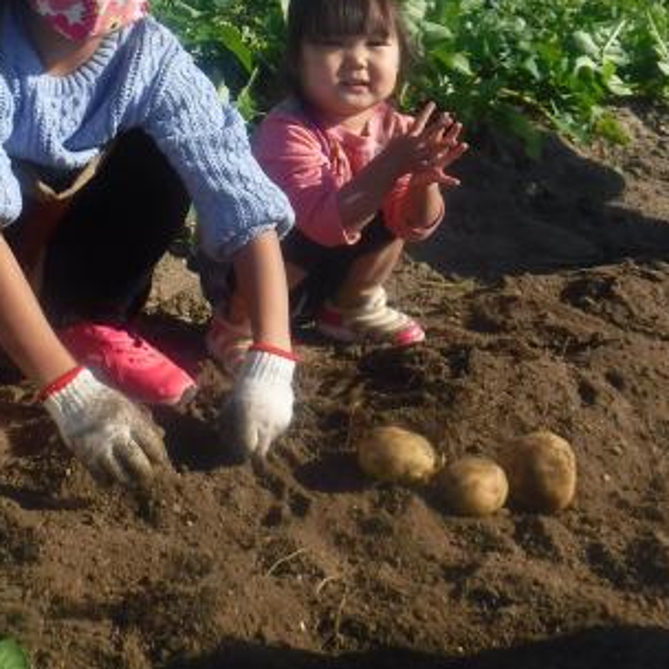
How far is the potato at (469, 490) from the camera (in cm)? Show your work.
Endpoints: (437, 486), (509, 486)
Physical span: about 11.3 cm
Apparent span = 509 - 437 = 72 px
Focal length: about 1680 px
Distance from the camera = focal length * physical span / apparent span = 1680 * 11.3 / 72 = 263.7 cm
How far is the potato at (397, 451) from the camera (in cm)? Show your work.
Endpoints: (357, 454), (437, 454)
Physical span: about 13.0 cm
Apparent span = 437 - 357 = 80 px
Distance from the camera = focal length * physical span / apparent span = 1680 * 13.0 / 80 = 273.0 cm
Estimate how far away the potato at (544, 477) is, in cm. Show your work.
Endpoints: (539, 430), (539, 513)
Physical span: about 13.4 cm
Apparent span = 513 - 430 = 83 px
Distance from the camera = focal length * physical span / apparent span = 1680 * 13.4 / 83 = 271.2 cm
